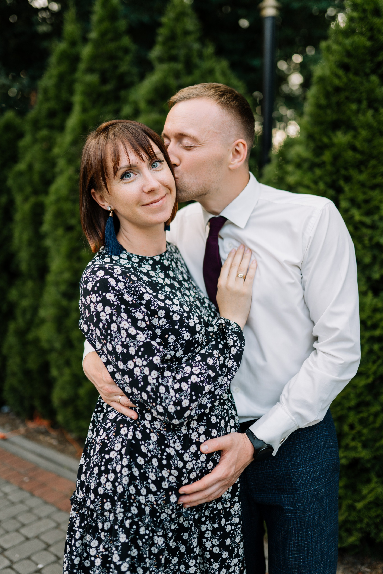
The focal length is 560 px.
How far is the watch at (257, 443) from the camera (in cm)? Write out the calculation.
Endpoints: (249, 429), (260, 460)
Real size ~ 6.9 cm
Size in the image = sqrt((260 - 249)**2 + (460 - 429)**2) = 33 px
Distance = focal length * real size / size in the image = 560 * 6.9 / 33 = 117.1 cm
